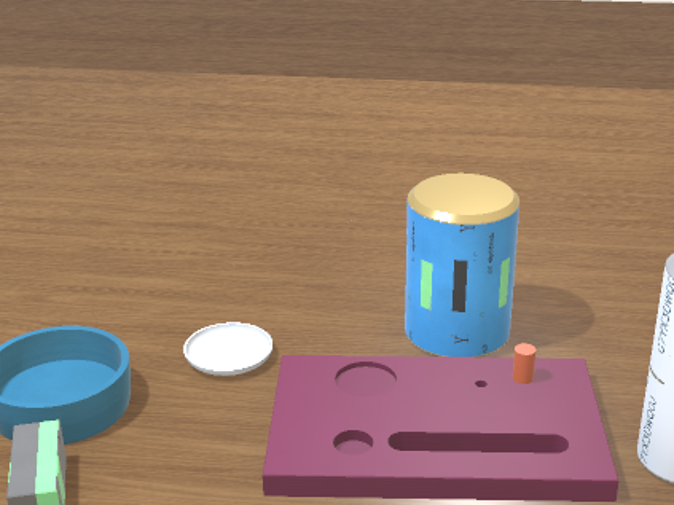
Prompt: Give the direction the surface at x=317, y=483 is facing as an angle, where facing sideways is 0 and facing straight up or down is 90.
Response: roughly 3°

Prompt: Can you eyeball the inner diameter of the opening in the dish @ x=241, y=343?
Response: roughly 5.8 centimetres

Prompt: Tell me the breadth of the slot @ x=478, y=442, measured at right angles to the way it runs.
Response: roughly 1.8 centimetres

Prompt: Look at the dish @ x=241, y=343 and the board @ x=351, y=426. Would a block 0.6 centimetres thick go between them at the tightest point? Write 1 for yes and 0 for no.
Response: 1

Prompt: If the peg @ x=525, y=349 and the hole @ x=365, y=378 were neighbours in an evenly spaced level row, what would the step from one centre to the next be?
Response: roughly 10.1 centimetres

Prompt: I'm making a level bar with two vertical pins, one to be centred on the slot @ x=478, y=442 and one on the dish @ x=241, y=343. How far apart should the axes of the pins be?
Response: roughly 19.7 centimetres

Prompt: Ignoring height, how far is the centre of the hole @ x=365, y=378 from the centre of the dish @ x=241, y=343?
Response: roughly 10.6 centimetres

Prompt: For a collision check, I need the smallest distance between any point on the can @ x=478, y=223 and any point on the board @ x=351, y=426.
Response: roughly 1.6 centimetres

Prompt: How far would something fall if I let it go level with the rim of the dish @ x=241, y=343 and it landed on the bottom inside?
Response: roughly 0.7 centimetres

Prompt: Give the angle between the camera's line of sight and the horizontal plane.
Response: roughly 28°

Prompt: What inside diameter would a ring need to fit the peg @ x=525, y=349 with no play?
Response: roughly 1.3 centimetres

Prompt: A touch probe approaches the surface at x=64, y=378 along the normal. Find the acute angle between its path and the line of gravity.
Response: roughly 0°

